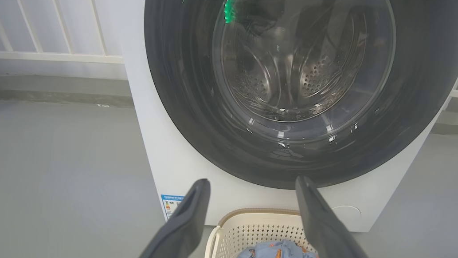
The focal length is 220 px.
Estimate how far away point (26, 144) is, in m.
0.81
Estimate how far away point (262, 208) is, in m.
0.55
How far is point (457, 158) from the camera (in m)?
1.04
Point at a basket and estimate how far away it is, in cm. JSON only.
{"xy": [242, 230], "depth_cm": 52.6}
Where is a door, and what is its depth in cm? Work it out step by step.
Pixel: (175, 101)
Edge pixels: (156, 89), (450, 89)
Span in the image = 450 - 156 = 294 px
Real span ≈ 46.5 cm
Depth = focal length · real span / span in the image = 220 · 46.5 / 294 = 34.8 cm
